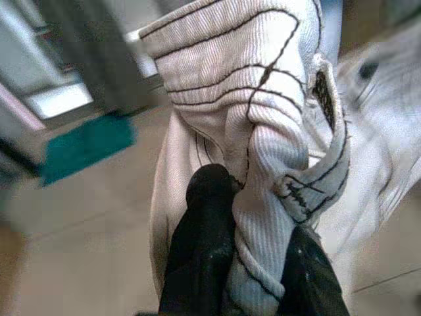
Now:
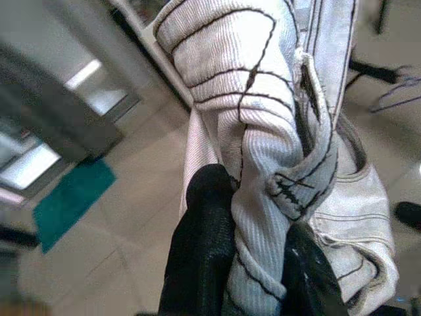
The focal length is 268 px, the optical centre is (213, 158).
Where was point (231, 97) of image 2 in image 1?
moved
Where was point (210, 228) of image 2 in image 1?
on the gripper
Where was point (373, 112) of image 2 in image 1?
out of view
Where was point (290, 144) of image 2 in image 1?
moved
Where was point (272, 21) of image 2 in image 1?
moved
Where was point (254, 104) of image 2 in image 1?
moved
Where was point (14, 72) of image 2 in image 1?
[81, 1]
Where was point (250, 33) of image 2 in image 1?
moved
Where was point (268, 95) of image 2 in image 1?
moved
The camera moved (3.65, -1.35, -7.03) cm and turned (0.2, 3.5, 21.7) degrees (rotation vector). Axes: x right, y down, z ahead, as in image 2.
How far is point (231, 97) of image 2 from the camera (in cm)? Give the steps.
In image 1: it moved, so can't triangulate
Estimated depth ~ 6.6 cm
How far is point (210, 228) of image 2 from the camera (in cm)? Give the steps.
In image 1: it moves with the camera, so can't triangulate
Estimated depth ~ 6.1 cm
